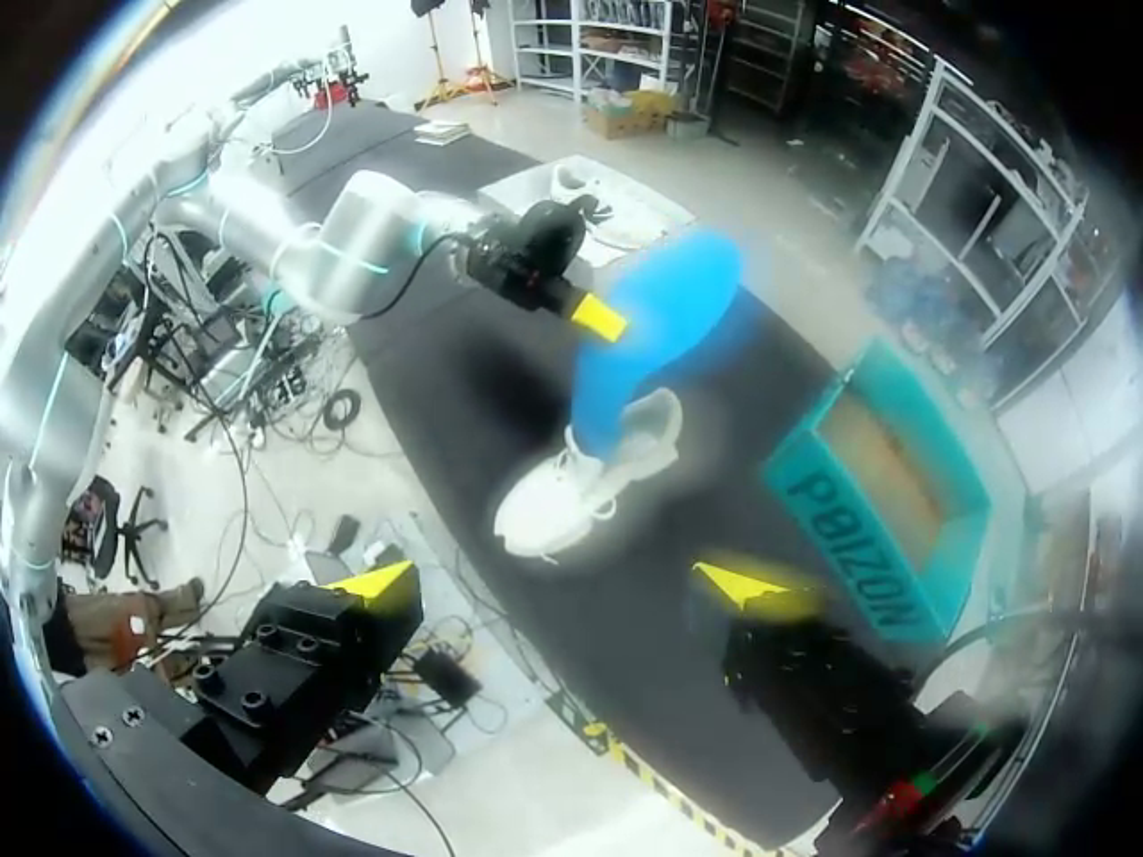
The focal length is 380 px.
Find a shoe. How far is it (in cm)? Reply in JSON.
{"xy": [554, 507], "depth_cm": 43.8}
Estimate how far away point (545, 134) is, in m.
2.536
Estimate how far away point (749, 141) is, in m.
2.570
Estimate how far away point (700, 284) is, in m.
0.263
